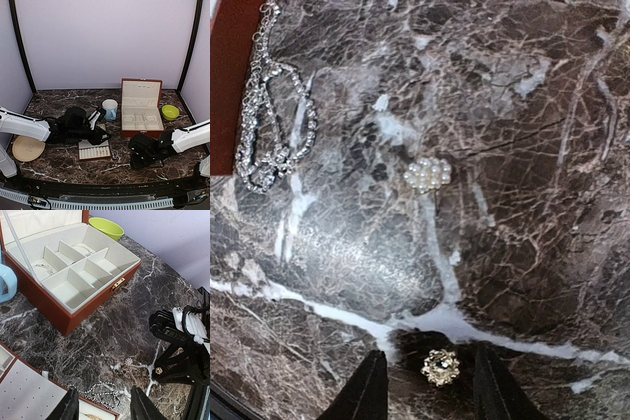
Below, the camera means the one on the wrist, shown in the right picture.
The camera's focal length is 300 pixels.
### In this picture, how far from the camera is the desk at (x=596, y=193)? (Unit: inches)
about 3.2 in

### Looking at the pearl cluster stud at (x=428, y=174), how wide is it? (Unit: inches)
about 0.5 in

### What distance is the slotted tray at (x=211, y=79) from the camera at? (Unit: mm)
about 86 mm

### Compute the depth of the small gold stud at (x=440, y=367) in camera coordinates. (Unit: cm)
about 9.3 cm

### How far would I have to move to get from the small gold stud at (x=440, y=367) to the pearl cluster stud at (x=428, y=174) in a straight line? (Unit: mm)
about 65 mm

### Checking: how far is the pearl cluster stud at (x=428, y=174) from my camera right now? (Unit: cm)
about 8.3 cm

